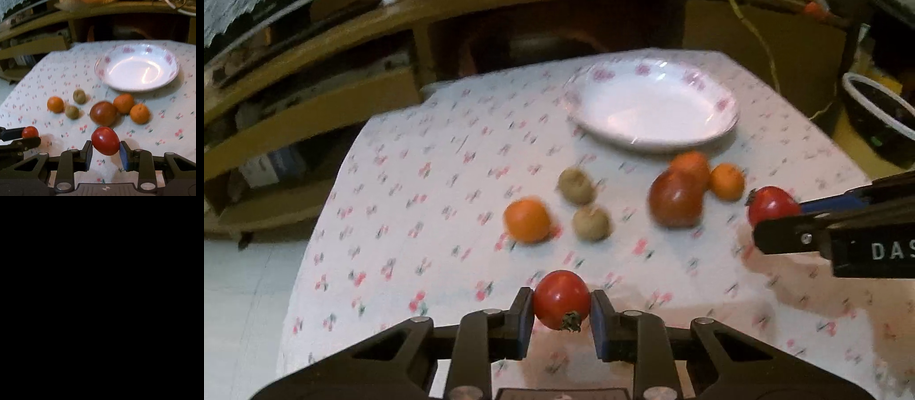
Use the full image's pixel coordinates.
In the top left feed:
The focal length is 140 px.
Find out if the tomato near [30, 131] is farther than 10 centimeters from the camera Yep
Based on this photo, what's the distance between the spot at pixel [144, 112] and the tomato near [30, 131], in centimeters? 18.0 centimeters
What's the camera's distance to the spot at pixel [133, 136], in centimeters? 20.9 centimeters
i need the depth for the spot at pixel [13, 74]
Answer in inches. 31.9 inches
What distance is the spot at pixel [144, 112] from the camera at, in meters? 0.211 meters
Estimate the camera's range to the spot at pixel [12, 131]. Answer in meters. 0.191 meters
